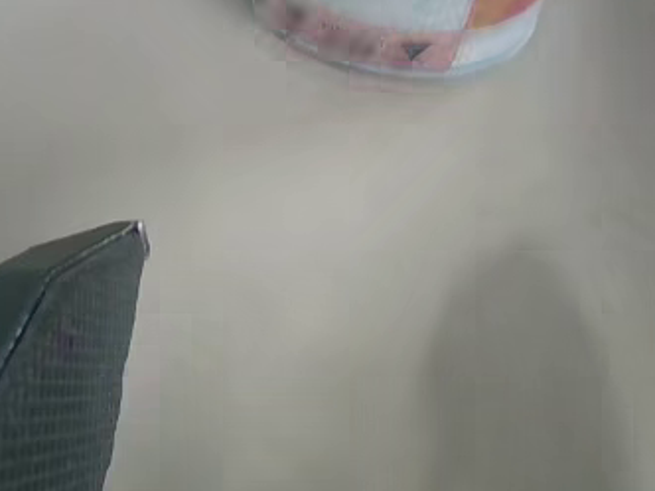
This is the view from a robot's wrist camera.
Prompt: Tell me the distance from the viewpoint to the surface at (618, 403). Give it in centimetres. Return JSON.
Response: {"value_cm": 11.3}

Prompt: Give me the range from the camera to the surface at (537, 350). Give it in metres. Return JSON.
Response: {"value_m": 0.118}

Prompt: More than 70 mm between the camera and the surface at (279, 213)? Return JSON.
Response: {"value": true}

